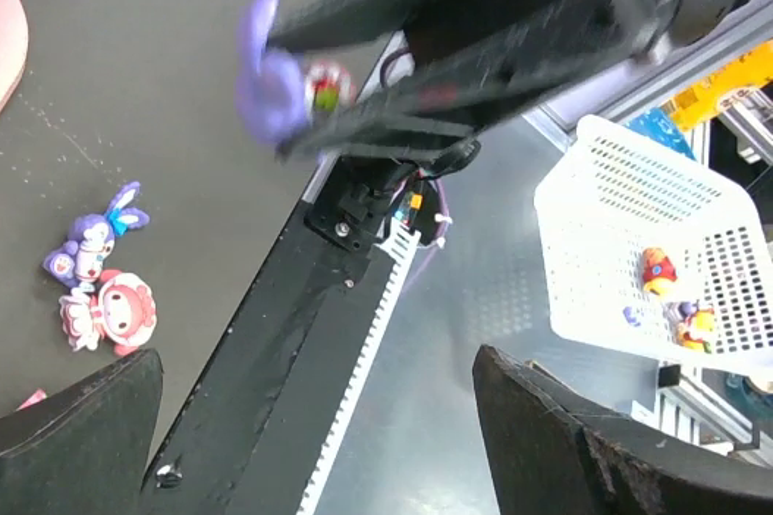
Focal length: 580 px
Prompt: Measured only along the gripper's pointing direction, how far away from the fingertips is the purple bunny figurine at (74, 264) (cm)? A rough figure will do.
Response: 18 centimeters

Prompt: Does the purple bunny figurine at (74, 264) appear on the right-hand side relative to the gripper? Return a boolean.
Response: false

